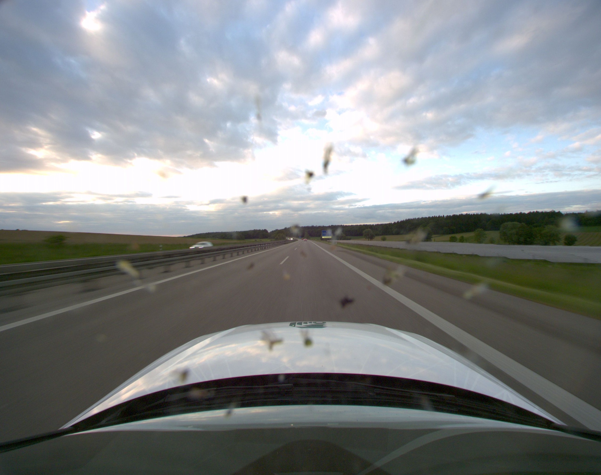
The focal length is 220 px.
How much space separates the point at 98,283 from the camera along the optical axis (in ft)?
29.0

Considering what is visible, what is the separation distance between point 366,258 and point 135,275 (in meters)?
13.4

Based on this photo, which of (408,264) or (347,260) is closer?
(408,264)

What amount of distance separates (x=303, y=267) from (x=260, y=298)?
6.10 meters

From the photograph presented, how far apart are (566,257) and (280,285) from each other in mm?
68844

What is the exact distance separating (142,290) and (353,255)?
598 inches

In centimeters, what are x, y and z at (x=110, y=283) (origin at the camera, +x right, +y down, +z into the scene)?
(-751, 180, 870)

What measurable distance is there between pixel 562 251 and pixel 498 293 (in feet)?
230

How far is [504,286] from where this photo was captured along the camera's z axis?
634 cm

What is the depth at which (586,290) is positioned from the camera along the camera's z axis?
596 cm

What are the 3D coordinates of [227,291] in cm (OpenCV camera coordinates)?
(-229, 161, 668)

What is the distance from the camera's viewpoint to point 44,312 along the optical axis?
4.96 metres

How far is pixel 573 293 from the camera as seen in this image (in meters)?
6.21

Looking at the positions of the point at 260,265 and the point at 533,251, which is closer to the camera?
the point at 260,265

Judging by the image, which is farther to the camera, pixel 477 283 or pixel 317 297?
pixel 477 283

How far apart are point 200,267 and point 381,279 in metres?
9.85

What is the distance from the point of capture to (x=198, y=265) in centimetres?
1398

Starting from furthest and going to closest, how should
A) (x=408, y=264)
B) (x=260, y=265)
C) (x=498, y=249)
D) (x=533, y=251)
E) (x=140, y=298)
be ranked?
(x=498, y=249) → (x=533, y=251) → (x=260, y=265) → (x=408, y=264) → (x=140, y=298)

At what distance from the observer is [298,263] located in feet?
44.3

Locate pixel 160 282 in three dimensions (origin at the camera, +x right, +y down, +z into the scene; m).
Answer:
(-5.22, 1.67, 8.13)

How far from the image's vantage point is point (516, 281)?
7880mm

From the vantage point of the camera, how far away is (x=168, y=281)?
8445mm

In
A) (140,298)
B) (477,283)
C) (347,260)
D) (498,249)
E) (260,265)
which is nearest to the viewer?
(140,298)
